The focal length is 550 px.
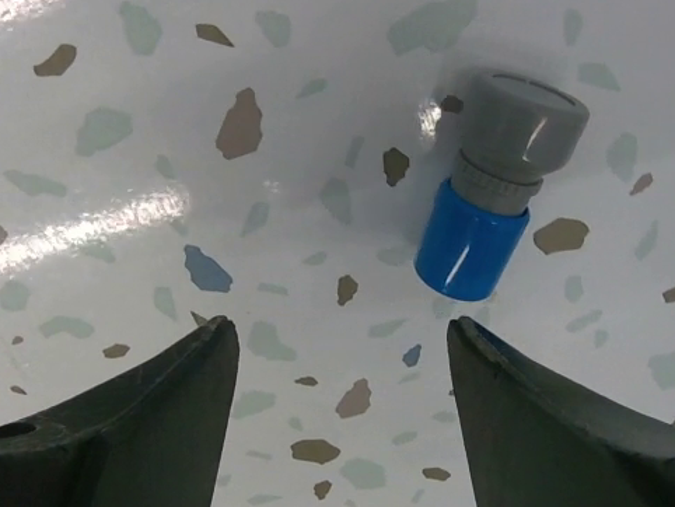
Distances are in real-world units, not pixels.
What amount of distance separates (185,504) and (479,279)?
0.106 m

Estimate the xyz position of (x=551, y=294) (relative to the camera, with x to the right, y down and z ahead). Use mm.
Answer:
(79, 15, 203)

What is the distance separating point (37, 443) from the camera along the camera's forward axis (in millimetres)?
64

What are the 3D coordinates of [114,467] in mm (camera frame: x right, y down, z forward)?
(-30, 28, 73)

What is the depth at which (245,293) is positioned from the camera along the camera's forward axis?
19.7 centimetres

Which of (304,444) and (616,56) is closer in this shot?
(616,56)

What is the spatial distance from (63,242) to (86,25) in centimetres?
7.1

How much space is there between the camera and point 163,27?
152 millimetres

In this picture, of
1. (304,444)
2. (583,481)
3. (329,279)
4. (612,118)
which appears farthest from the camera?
(304,444)

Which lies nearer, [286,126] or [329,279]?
[286,126]

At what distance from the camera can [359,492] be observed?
0.255 m

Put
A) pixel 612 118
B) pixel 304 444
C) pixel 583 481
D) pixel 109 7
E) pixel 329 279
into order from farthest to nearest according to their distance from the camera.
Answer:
pixel 304 444 > pixel 329 279 > pixel 612 118 > pixel 109 7 > pixel 583 481

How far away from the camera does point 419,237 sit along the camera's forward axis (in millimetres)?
188

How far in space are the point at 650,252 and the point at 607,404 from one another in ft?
0.435

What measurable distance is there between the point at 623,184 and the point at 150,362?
0.516 feet

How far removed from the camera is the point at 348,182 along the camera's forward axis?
0.581ft

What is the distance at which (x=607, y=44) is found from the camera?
0.158 meters

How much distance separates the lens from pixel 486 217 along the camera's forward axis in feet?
0.527

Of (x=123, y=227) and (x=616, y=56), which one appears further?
(x=123, y=227)

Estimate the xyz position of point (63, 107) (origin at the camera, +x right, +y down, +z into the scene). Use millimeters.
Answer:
(-80, -43, 162)

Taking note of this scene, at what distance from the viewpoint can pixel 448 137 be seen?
0.171m

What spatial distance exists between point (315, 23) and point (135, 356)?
0.137 metres

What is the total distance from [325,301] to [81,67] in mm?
107
